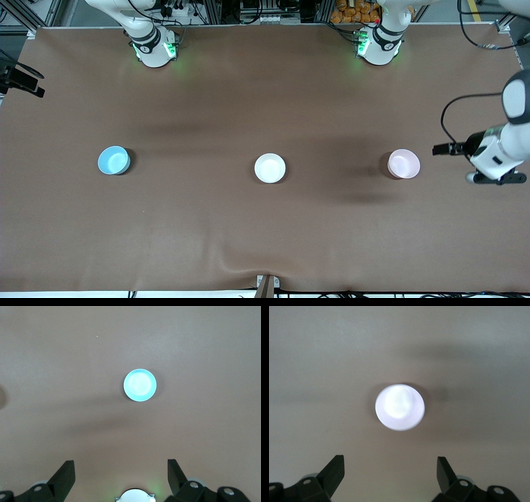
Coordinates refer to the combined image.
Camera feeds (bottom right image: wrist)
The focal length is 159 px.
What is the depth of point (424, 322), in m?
0.36
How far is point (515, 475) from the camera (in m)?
0.51
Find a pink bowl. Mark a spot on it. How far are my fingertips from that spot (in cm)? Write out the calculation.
Where the fingertips would meet: pixel (390, 465), depth ≈ 16.4 cm
Pink bowl: pixel (400, 407), depth ≈ 42.7 cm
Ahead = object depth - fingertip depth = 42.7 - 16.4 = 26.3 cm
Right of the fingertips ≈ 0.9 cm
Down from the fingertips ≈ -5.8 cm
Straight-line distance = √(ahead² + right² + down²) = √(26.3² + 0.9² + (-5.8)²) = 26.9 cm
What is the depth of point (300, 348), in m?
0.38
